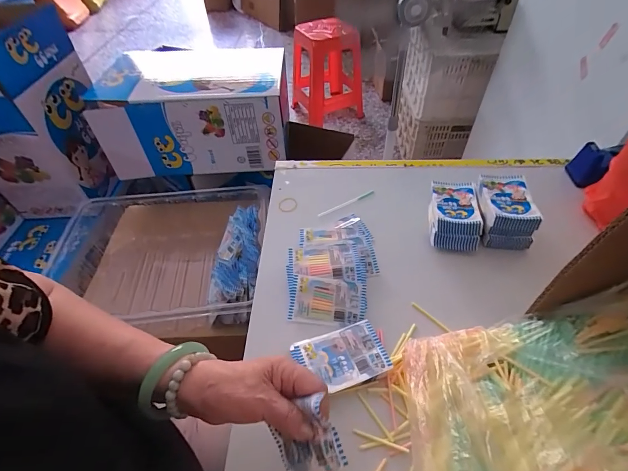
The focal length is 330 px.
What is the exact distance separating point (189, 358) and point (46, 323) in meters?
0.14

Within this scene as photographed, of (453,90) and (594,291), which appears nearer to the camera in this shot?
(594,291)

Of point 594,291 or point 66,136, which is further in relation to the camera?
point 66,136

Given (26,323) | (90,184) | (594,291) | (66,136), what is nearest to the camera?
(26,323)

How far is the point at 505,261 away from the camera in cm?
70.3

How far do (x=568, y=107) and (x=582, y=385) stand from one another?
50.71 inches

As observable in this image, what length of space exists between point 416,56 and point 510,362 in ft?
4.48

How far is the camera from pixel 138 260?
34.08 inches

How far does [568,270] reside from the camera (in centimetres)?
33.0

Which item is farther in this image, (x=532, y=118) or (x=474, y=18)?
(x=532, y=118)

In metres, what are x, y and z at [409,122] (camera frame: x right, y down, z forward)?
(0.480, -0.570, 1.673)

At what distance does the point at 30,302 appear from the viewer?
291 millimetres

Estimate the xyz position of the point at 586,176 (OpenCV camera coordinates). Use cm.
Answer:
(49.3, -10.6, 60.3)

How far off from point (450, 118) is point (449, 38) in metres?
0.30

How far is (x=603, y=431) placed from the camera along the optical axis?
0.30 meters

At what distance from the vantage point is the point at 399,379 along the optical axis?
407mm

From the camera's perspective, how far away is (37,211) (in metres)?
0.99

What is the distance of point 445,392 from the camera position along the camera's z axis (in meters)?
0.34

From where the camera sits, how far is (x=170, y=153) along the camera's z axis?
35.60 inches

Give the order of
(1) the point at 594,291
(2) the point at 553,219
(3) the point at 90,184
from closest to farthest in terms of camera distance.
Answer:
(1) the point at 594,291 → (2) the point at 553,219 → (3) the point at 90,184

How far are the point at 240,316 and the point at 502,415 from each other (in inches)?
19.53

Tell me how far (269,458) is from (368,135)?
1.78m

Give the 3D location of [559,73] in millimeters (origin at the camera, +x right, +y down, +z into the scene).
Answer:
(845, -559, 1149)
